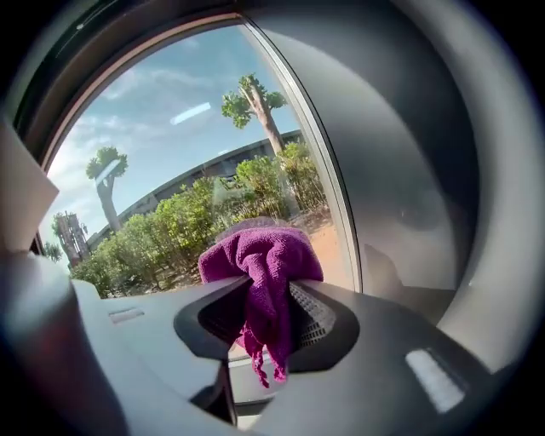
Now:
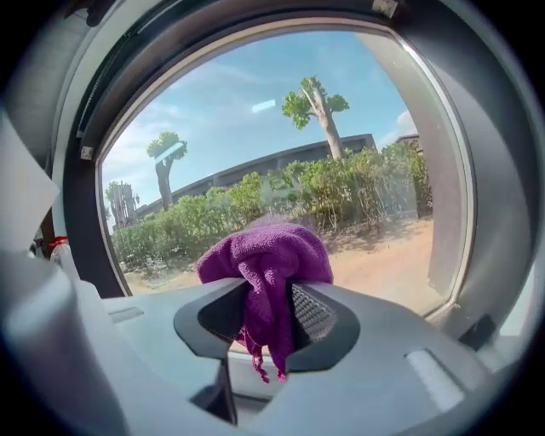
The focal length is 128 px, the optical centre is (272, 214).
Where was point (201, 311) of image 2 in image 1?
on the gripper
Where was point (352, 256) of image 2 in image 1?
hidden
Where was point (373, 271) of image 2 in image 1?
hidden
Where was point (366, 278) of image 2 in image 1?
hidden
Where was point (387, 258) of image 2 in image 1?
[321, 246]
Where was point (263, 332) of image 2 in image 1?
on the gripper
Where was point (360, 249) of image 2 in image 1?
hidden
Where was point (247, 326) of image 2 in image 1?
on the gripper
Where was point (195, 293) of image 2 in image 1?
on the gripper
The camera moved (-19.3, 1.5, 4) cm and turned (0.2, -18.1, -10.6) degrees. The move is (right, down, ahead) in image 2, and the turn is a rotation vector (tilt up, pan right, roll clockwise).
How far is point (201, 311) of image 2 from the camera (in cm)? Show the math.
In image 1: it moves with the camera, so can't triangulate
Depth by eye ~ 4.8 cm
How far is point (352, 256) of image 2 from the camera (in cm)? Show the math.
In image 1: hidden, so can't triangulate
Depth by eye ~ 72.9 cm
